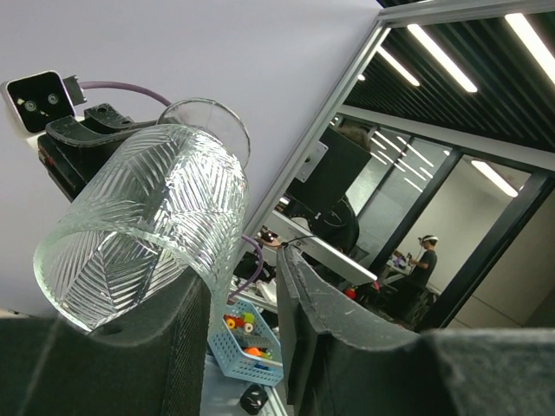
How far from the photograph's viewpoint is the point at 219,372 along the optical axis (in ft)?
3.079

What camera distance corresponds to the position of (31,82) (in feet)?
0.914

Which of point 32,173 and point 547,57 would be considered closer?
point 32,173

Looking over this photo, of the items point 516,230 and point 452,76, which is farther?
point 516,230

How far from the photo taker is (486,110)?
3816 mm

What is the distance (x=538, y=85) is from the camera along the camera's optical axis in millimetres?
2988

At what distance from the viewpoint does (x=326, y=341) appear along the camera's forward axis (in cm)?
6.2

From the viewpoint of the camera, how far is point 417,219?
16.334ft

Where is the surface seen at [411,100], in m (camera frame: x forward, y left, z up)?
(4.681, -1.618, 1.303)

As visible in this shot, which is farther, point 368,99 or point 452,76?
point 368,99

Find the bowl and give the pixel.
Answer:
(153,217)

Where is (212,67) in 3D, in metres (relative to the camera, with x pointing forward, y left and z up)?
(0.744, 0.131, 0.283)

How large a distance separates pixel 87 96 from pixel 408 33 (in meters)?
3.399

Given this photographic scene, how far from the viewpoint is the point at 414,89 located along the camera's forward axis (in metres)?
4.326

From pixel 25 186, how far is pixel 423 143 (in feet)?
17.075

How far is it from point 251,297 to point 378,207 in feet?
14.081

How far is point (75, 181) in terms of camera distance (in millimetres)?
253

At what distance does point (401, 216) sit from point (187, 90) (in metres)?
4.740
